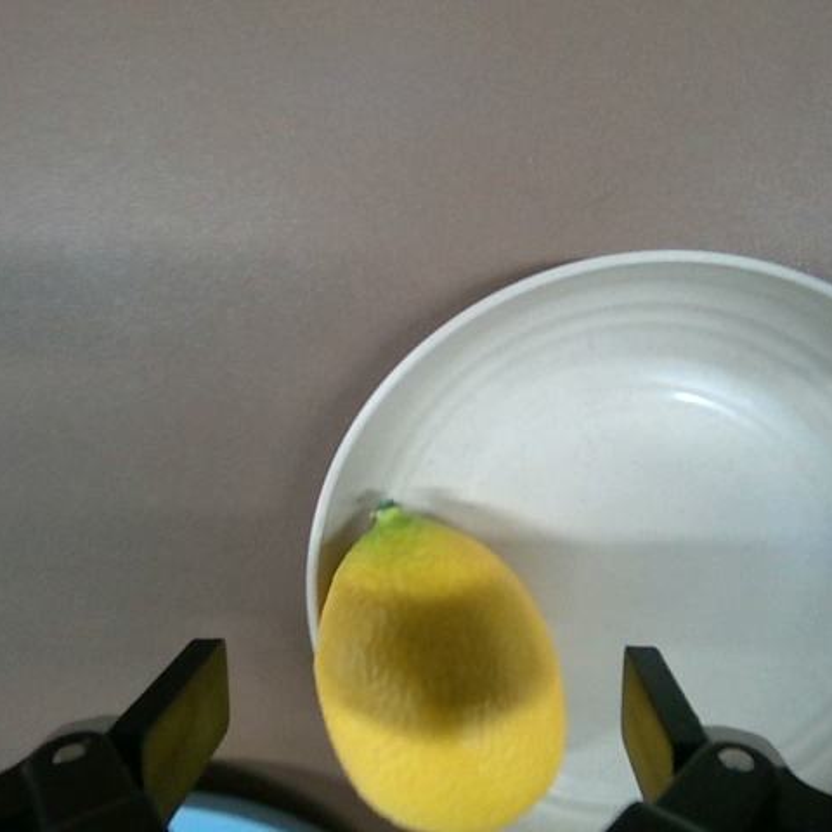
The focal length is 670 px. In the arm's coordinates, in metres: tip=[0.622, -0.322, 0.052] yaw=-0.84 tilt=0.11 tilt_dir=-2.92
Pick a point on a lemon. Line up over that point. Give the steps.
Lemon: pixel (434, 666)
Where the gripper would land: (426, 677)
Error right in the image ~ 0.003 m
Error up in the image ~ 0.005 m
Image right, in the arm's axes = (cos(yaw), sin(yaw)) = (cos(-0.84), sin(-0.84)) = (0.667, -0.745)
Image up, in the arm's axes = (-sin(yaw), cos(yaw)) = (0.745, 0.667)
Move = error right * image right + error up * image up = 0.003 * (0.667, -0.745) + 0.005 * (0.745, 0.667) = (0.006, 0.001) m
Goal = tip + move = (0.622, -0.322) + (0.006, 0.001) = (0.628, -0.321) m
Distance to move = sqrt(0.006**2 + 0.001**2) = 0.006 m
Lined up before moving (within 0.02 m)? 0.006 < 0.02, so yes
